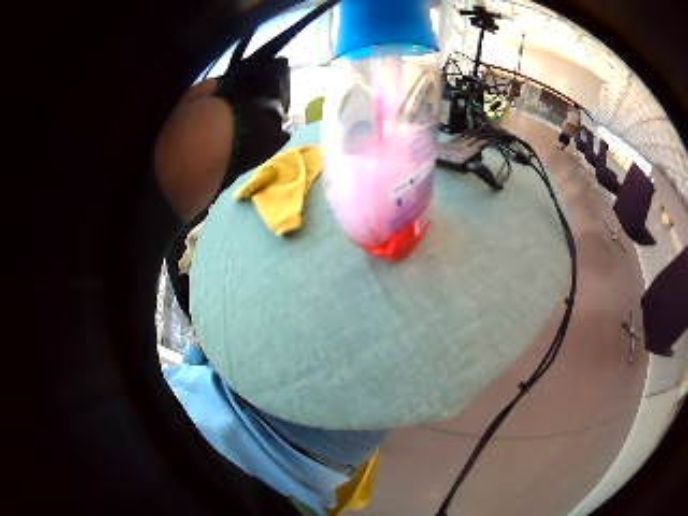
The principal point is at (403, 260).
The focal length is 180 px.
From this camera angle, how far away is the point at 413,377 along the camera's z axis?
10.9 cm

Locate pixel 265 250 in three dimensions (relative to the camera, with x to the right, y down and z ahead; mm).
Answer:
(-156, -11, 159)

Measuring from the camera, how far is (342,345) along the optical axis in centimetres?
11.7

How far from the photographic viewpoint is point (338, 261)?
0.494 feet

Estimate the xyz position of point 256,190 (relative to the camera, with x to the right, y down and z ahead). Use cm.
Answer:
(-23.9, -11.4, 20.6)

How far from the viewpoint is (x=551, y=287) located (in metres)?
0.143

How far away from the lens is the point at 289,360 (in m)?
0.113

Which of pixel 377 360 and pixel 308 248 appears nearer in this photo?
pixel 377 360

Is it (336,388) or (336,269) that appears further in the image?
(336,269)

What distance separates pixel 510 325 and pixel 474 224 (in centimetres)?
11.0

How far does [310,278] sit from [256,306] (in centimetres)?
7.3

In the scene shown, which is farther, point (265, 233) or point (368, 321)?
point (265, 233)

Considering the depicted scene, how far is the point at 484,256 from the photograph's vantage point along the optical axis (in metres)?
0.161

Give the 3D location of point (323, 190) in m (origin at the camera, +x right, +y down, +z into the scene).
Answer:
(-0.104, -0.092, 0.204)

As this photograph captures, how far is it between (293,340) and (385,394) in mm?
87

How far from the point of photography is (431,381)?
0.107m

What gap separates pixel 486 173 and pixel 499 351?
20.7 centimetres

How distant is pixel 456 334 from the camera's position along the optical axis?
126 millimetres

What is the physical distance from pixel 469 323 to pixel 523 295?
0.210 ft

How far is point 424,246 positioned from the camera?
0.542ft

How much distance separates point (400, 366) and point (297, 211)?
19.2 centimetres
